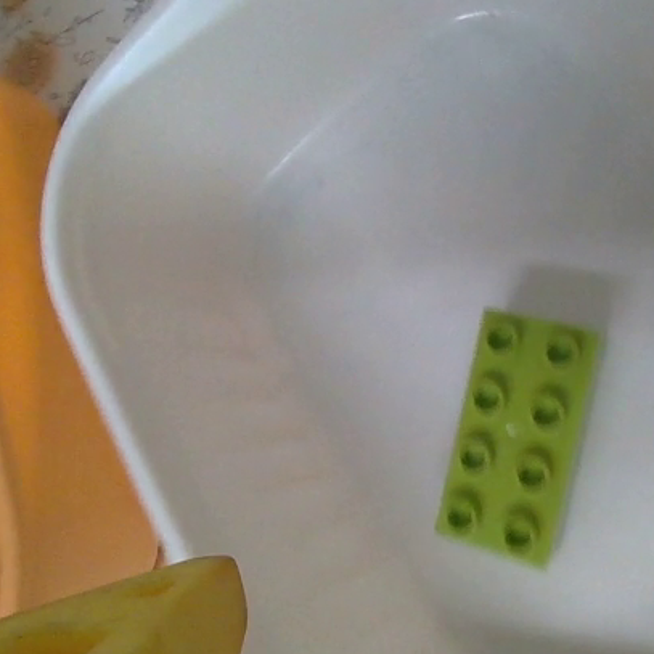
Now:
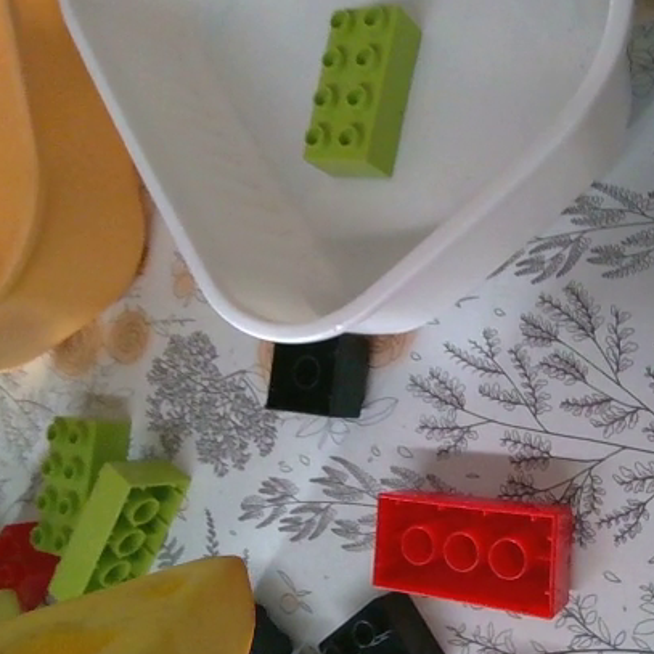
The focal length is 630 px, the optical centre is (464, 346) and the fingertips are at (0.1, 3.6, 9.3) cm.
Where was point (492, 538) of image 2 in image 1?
out of view
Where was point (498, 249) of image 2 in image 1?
out of view
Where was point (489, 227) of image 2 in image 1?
out of view
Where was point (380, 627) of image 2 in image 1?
out of view
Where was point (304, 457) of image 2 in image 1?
out of view
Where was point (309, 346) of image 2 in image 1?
out of view
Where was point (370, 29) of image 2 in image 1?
[555, 369]
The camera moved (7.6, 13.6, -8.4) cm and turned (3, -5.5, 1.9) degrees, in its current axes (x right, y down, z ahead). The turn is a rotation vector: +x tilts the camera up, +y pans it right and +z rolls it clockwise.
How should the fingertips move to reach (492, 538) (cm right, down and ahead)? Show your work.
Same point in image 1: out of view, so can't triangulate
Estimated depth ≈ 20.1 cm
Right of the camera = (x - centre x) · depth / focal length = (492 - 464) · 20.1 / 630 = 0.9 cm
Down from the camera = (y - centre y) · depth / focal length = (538 - 346) · 20.1 / 630 = 6.1 cm
From the fingertips = (right, down, depth) - fingertips = (0.9, 6.1, 20.1) - (0.1, 3.6, 9.3) = (0.8, 2.5, 10.8) cm
Between the fingers? no
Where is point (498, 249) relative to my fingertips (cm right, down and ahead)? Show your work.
Same point in image 1: out of view, so can't triangulate
Estimated depth ≈ 20.7 cm
Right of the camera = (x - centre x) · depth / focal length = (498 - 464) · 20.7 / 630 = 1.1 cm
Down from the camera = (y - centre y) · depth / focal length = (249 - 346) · 20.7 / 630 = -3.2 cm
From the fingertips = (right, down, depth) - fingertips = (1.1, -3.2, 20.7) - (0.1, 3.6, 9.3) = (1.0, -6.8, 11.4) cm
Between the fingers? no
